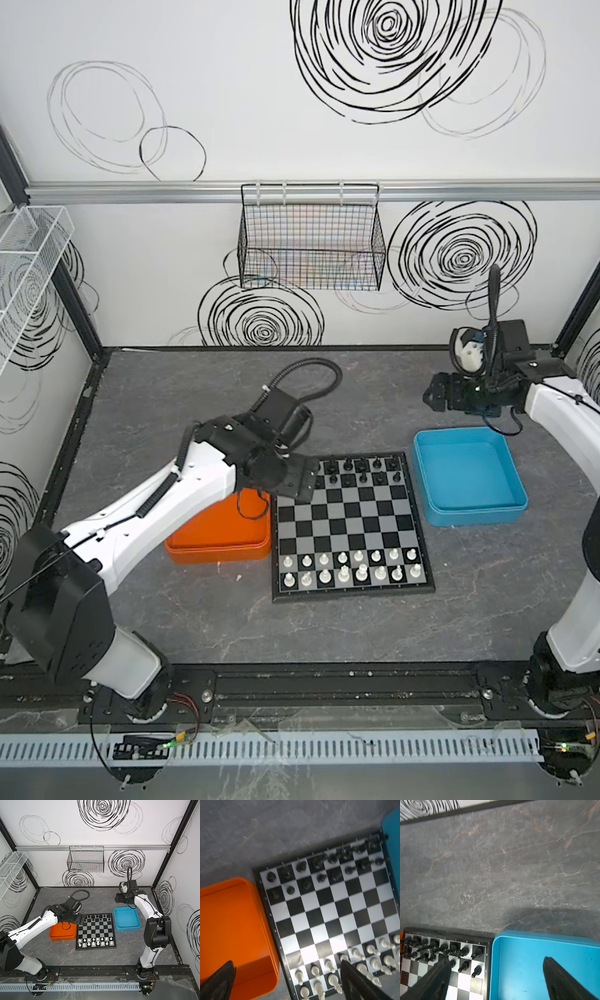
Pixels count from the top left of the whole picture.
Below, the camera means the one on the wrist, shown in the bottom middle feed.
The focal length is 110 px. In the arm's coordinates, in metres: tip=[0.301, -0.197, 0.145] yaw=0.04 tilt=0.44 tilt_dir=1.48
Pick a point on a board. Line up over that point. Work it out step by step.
Board: pixel (333, 911)
Going straight down, the gripper lands at: (282, 927)
Gap right in the picture ~ 0.103 m
Gap up in the picture ~ 0.028 m
Picture right, in the arm's axes = (cos(yaw), sin(yaw)) = (cos(0.04), sin(0.04)) = (0.999, 0.040)
Picture up, in the arm's axes = (-sin(yaw), cos(yaw)) = (-0.040, 0.999)
Move = gap right * picture right + gap up * picture up = 0.103 * (0.999, 0.040) + 0.028 * (-0.040, 0.999) = (0.102, 0.032) m
Goal = tip + move = (0.301, -0.197) + (0.102, 0.032) = (0.403, -0.165) m
Length of the move = sqrt(0.102**2 + 0.032**2) = 0.107 m
Lined up to begin with (within 0.02 m)? 0.107 >= 0.02, so no
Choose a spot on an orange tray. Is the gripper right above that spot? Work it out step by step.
Orange tray: pixel (207, 921)
Going straight down, the gripper lands at: (282, 927)
Gap right in the picture ~ -0.152 m
Gap up in the picture ~ 0.011 m
Picture right, in the arm's axes = (cos(yaw), sin(yaw)) = (cos(0.04), sin(0.04)) = (0.999, 0.040)
Picture up, in the arm's axes = (-sin(yaw), cos(yaw)) = (-0.040, 0.999)
Move = gap right * picture right + gap up * picture up = -0.152 * (0.999, 0.040) + 0.011 * (-0.040, 0.999) = (-0.152, 0.005) m
Goal = tip + move = (0.301, -0.197) + (-0.152, 0.005) = (0.149, -0.192) m
Length of the move = sqrt((-0.152)**2 + 0.005**2) = 0.152 m
Lined up (within 0.02 m)? 0.152 >= 0.02, so no
